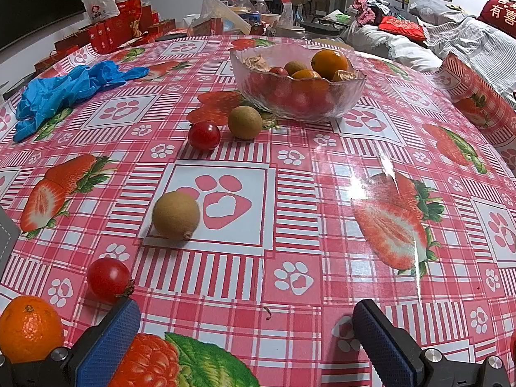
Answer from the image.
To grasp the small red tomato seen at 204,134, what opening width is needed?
2.2 cm

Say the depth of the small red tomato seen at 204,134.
16.7 cm

